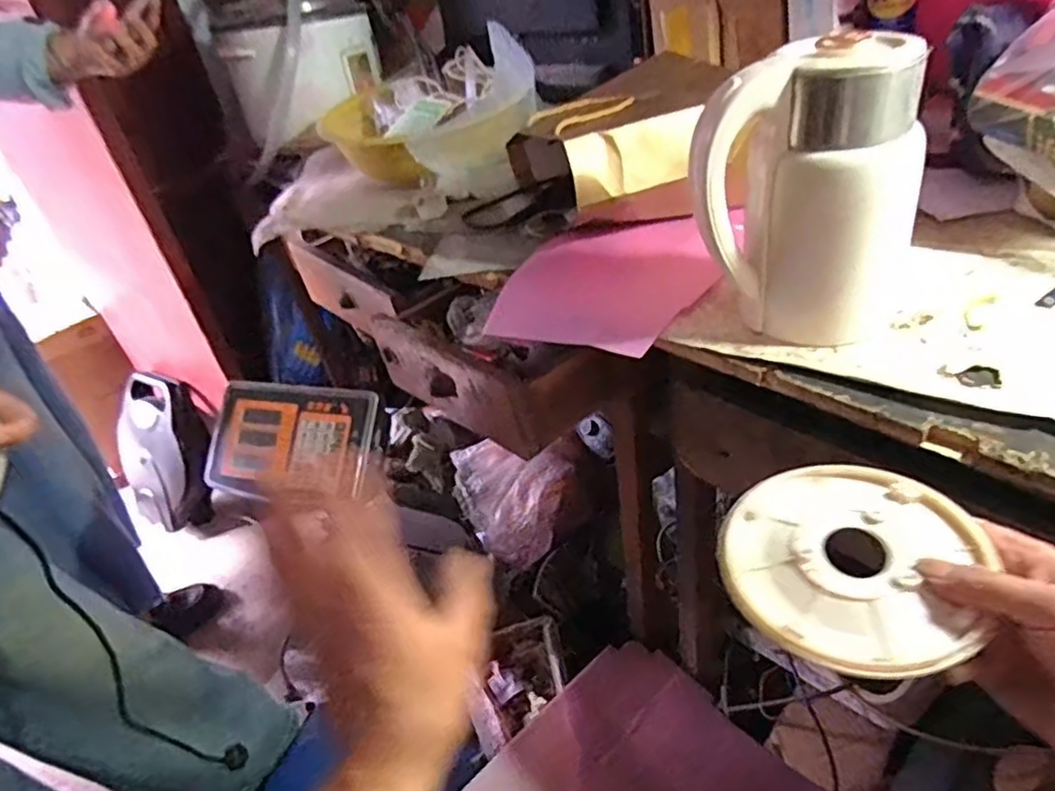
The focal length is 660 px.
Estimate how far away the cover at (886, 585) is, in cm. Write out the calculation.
Opposite edges: (717, 565), (1003, 565)
True span ≈ 16.7 cm
Span in the image = 1003 - 717 = 286 px
Distance from the camera = focal length · true span / span in the image = 660 · 16.7 / 286 = 38.5 cm
